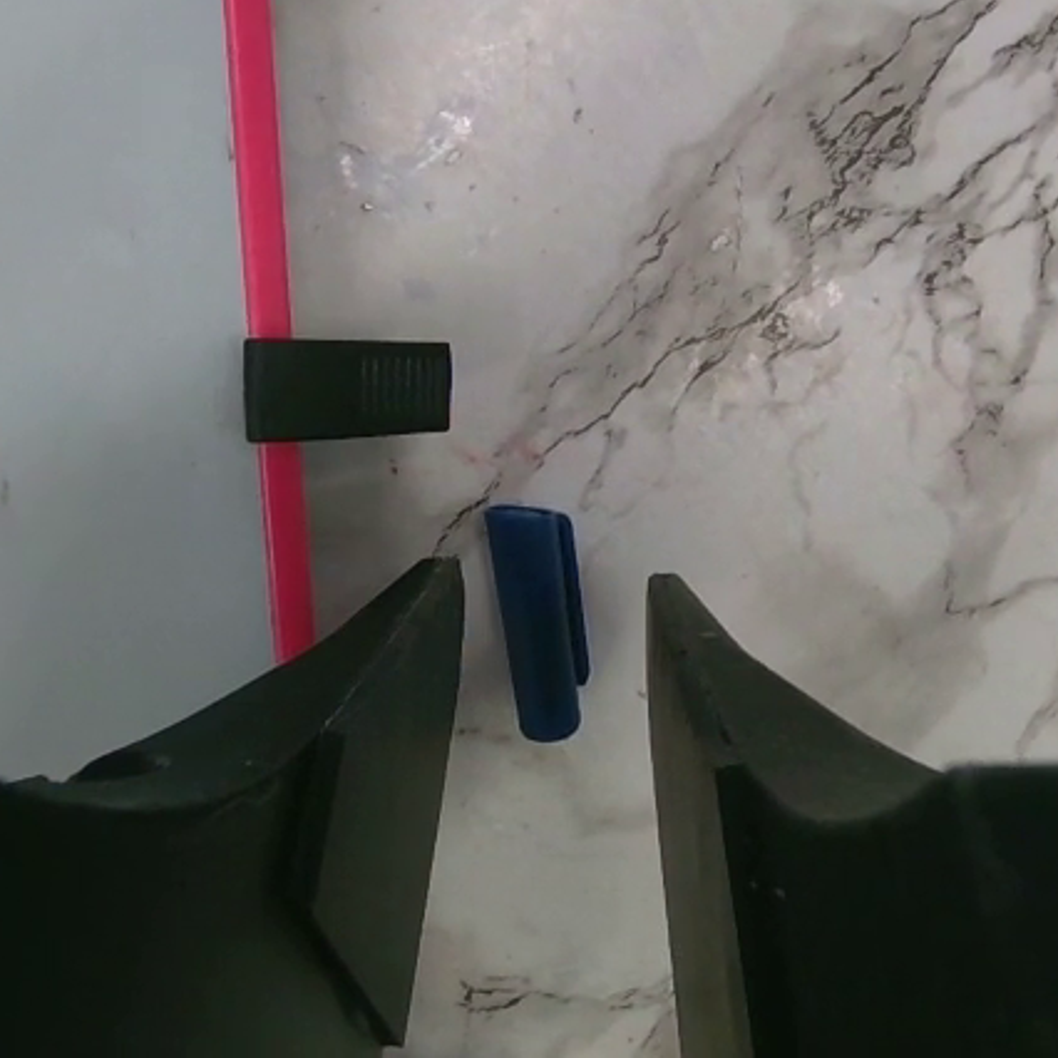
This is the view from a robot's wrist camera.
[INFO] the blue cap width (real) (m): 0.014
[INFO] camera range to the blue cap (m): 0.167
